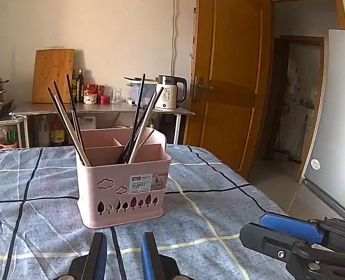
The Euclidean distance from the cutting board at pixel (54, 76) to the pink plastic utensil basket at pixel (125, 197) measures 1.484 m.
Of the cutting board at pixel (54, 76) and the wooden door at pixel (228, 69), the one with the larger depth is the wooden door.
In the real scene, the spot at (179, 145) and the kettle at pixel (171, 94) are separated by 0.736 m, point to point.
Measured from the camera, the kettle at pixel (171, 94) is 1.428 m away.
